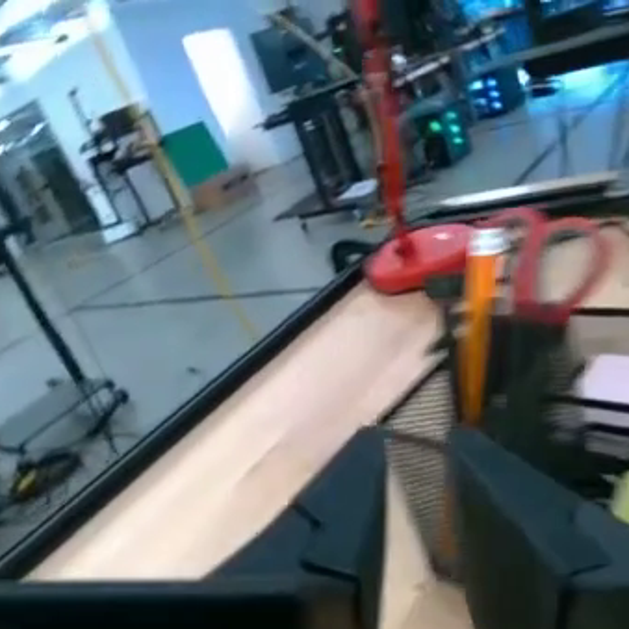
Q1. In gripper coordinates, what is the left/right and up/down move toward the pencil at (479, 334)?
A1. right by 5 centimeters; down by 5 centimeters

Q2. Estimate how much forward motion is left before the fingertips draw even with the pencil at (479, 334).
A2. 20 centimeters

